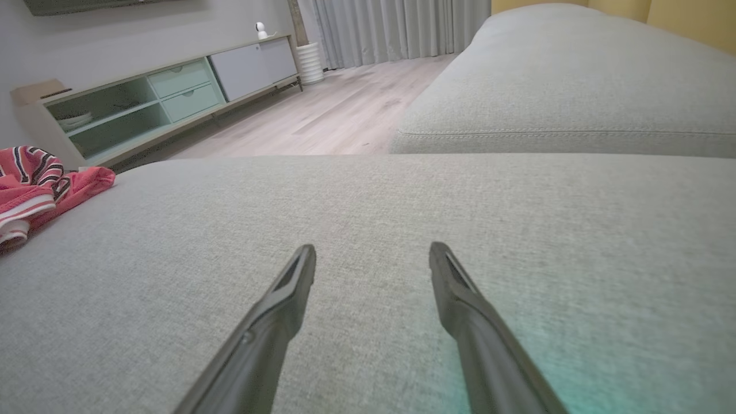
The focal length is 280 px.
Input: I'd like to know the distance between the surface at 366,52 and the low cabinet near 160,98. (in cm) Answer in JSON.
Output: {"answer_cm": 249.7}
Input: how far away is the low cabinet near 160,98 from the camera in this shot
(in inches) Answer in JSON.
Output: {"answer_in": 67.1}
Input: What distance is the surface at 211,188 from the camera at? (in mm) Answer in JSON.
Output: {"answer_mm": 276}
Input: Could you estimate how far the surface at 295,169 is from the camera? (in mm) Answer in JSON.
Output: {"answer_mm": 280}
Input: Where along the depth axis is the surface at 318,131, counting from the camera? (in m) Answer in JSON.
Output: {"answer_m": 1.643}
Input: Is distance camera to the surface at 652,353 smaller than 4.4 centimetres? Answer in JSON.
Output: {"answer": false}
